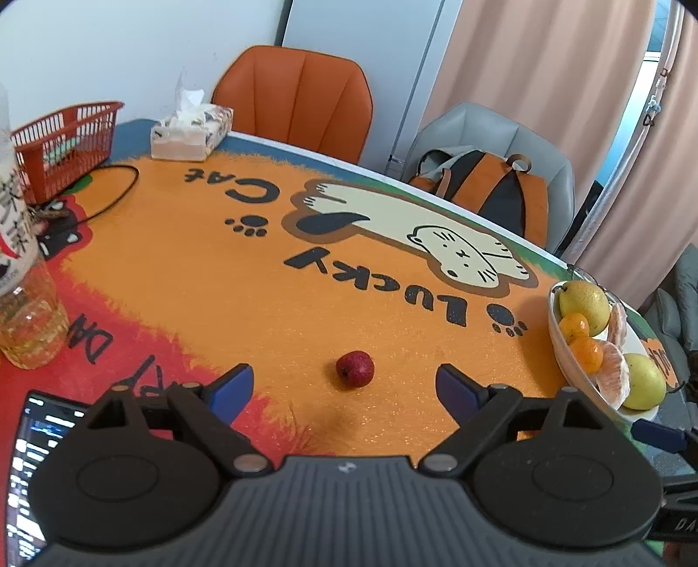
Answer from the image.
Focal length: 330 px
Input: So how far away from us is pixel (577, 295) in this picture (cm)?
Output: Approximately 29.4 centimetres
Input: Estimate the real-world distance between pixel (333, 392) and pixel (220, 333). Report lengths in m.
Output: Approximately 0.090 metres
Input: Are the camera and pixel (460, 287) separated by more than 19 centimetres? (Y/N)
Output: Y
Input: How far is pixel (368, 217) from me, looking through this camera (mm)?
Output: Approximately 387 millimetres
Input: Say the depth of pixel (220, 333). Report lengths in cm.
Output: Approximately 21.8 centimetres
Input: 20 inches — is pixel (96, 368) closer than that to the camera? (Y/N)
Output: Y
